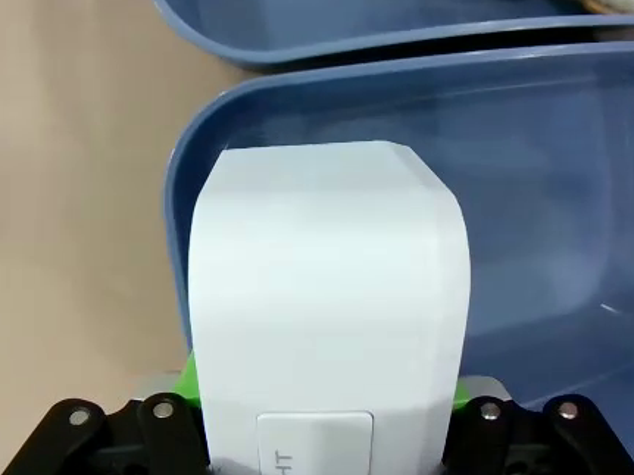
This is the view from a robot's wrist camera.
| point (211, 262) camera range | 83mm |
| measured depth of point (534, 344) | 282mm |
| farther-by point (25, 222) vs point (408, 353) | 164mm |
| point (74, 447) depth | 90mm |
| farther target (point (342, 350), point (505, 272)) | point (505, 272) |
